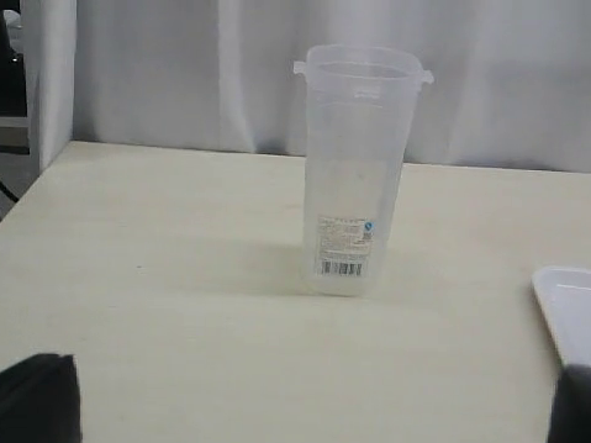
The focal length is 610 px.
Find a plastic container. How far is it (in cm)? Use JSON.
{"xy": [364, 89], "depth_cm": 37.2}
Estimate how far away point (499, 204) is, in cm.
61.5
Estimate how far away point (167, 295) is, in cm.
44.7
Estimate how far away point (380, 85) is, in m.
0.372
